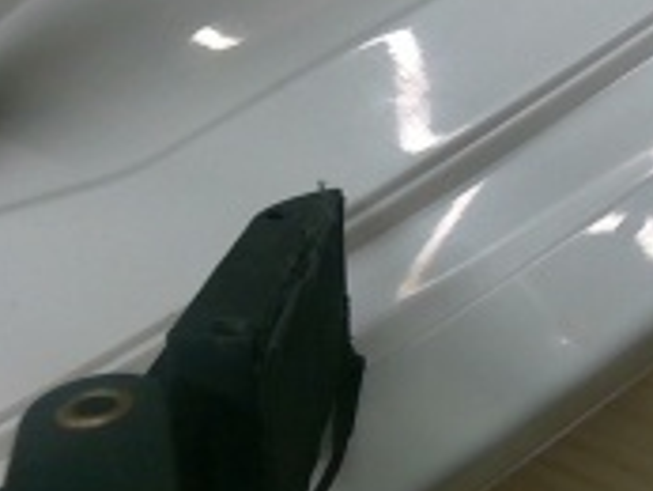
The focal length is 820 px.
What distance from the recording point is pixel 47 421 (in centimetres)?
6.9

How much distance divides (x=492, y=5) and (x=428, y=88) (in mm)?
25

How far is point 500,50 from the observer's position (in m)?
0.149

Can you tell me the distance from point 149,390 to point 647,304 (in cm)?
5.8

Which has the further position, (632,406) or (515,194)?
(632,406)

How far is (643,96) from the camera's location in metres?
0.135

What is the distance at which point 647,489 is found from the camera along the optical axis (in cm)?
21.0

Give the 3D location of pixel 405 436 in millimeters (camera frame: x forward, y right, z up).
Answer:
(96, 9, -22)

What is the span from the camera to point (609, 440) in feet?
0.712

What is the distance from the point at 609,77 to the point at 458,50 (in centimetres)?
3.0

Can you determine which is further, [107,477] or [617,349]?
[617,349]

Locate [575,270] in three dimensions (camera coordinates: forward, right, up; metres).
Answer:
(0.103, 0.032, -0.003)

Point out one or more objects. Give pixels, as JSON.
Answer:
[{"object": "lid", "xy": [341, 32]}]

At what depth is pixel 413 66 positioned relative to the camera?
0.155m

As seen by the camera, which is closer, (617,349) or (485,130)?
(617,349)

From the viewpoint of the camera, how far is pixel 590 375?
9.4 cm

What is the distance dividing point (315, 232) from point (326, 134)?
0.061 meters

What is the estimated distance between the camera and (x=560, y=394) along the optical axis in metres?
0.094
